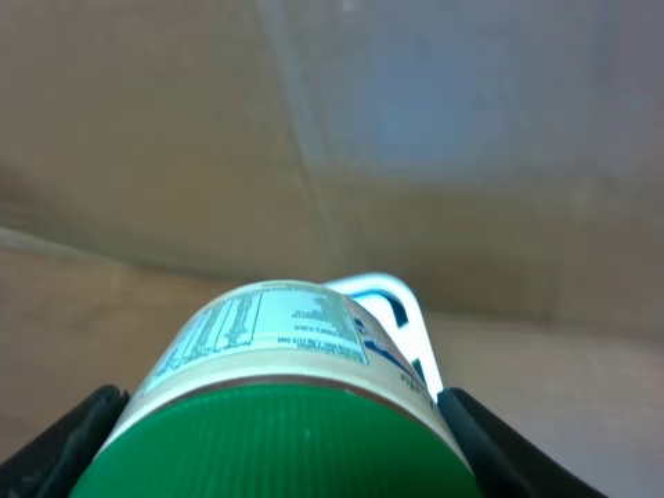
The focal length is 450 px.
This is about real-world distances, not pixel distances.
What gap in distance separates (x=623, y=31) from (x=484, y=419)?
0.513 feet

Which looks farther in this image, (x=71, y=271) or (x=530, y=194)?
(x=71, y=271)

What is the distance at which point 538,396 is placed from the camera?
0.276 meters

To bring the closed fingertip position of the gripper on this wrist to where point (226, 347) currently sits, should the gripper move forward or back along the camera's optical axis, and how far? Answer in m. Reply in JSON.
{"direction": "back", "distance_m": 0.018}

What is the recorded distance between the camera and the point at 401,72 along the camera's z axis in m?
0.201

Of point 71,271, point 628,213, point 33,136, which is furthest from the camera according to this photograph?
point 71,271

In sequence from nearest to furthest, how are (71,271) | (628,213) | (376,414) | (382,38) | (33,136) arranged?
(376,414), (382,38), (628,213), (33,136), (71,271)

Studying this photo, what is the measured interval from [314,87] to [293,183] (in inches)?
2.81

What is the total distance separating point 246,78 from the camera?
22.9 centimetres

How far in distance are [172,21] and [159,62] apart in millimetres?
30

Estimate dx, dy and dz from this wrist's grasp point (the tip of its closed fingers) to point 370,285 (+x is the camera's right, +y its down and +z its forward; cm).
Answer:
(2.8, -1.5, 15.1)

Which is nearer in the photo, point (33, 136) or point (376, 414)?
point (376, 414)

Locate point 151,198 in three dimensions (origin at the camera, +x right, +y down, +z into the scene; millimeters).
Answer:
(-145, -41, 349)

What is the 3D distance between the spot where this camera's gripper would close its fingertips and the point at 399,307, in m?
0.154

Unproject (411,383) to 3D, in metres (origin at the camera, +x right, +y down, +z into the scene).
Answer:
(0.014, 0.024, 0.080)

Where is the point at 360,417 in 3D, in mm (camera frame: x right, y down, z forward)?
(4, 24, 64)

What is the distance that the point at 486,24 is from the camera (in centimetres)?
17.6

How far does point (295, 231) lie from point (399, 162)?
104 millimetres

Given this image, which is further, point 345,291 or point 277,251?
point 277,251

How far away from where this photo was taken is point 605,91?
0.183 meters

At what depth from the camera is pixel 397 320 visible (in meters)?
0.238

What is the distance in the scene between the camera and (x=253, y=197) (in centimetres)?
30.2

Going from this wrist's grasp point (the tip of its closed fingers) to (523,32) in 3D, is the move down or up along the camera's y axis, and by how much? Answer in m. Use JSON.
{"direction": "up", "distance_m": 0.116}

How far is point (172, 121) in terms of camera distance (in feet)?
0.896

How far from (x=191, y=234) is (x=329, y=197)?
0.492 feet

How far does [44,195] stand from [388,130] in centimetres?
36.2

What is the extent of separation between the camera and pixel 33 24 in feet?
0.810
